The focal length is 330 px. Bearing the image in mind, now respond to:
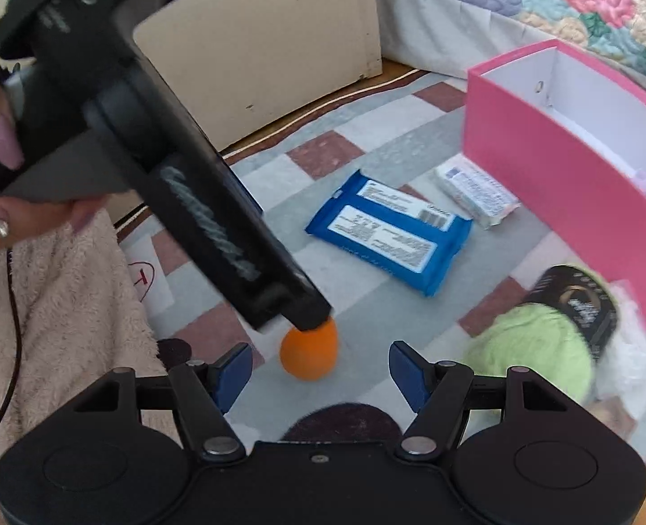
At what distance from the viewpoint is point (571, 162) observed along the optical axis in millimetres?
201

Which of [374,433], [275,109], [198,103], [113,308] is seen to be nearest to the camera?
[374,433]

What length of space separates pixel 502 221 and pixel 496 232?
0.016m

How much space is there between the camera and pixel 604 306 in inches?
6.04

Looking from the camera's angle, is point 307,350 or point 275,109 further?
point 275,109

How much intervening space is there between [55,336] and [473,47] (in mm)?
580

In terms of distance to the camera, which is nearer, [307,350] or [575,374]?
[575,374]

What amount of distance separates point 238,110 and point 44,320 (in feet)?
1.052

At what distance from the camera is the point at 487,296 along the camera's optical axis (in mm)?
247

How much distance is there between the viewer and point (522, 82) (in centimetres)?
30.1

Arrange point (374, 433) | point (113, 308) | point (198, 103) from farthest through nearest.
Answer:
point (198, 103), point (113, 308), point (374, 433)

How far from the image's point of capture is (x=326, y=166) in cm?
35.3

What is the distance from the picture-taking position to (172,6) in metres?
0.237

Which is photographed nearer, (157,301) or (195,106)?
(157,301)

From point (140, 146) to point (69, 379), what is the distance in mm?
191

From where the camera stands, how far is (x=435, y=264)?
24.8 centimetres

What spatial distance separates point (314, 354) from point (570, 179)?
24.7cm

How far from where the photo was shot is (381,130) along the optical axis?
0.375 meters

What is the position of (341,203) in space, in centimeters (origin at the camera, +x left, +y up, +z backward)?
(-1.7, 5.4, -30.2)

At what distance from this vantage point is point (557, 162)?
216mm

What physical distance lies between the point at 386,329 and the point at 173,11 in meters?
0.367

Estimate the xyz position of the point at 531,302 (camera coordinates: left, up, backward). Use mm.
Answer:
(-132, -24, -180)

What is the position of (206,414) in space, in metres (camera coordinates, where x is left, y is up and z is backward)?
(0.026, -0.034, -0.065)
